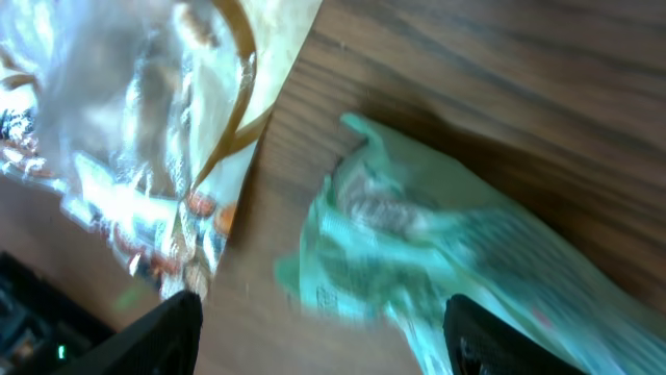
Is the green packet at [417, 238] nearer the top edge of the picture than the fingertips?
Yes.
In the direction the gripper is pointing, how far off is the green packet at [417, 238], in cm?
1.5 centimetres along the approach axis.
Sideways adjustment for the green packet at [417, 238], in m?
0.027 metres right.
